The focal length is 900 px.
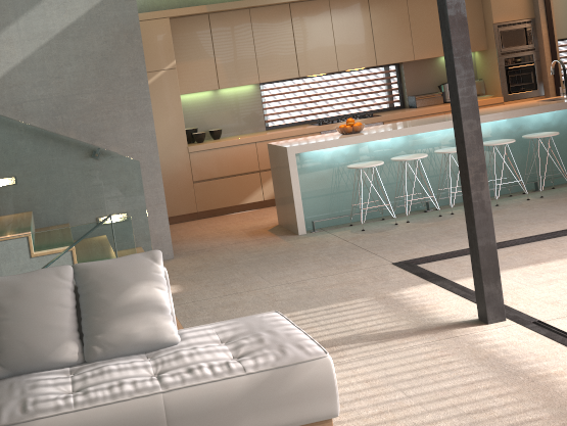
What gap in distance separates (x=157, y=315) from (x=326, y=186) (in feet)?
16.2

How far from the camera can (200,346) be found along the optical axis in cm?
460

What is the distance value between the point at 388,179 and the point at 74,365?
5.53 metres

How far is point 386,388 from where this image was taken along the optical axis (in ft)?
15.9

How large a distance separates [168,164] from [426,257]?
4.27 metres

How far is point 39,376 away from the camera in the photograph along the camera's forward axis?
14.7 ft

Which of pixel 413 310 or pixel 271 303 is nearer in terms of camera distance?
pixel 413 310

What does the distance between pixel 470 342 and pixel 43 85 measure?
16.0ft

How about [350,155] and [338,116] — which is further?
[338,116]

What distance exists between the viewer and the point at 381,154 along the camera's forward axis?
9511mm

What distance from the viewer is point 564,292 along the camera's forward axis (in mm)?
6170

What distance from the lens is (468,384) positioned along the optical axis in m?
4.75

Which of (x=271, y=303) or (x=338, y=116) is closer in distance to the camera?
(x=271, y=303)

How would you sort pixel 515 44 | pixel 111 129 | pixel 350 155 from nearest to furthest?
pixel 111 129
pixel 350 155
pixel 515 44

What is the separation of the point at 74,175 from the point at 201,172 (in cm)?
376

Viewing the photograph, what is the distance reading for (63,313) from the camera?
456 centimetres

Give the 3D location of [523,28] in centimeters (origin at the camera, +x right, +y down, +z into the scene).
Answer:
(314, -242, 1183)

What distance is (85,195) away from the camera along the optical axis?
7292mm

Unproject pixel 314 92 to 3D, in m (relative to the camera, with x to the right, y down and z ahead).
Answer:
(0.41, -1.61, 11.98)

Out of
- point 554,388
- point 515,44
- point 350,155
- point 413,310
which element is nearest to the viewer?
point 554,388

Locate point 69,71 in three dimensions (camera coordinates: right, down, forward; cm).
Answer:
(-203, -134, 840)

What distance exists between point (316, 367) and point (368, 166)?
490 cm

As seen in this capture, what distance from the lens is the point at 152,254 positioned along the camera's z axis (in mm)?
4739
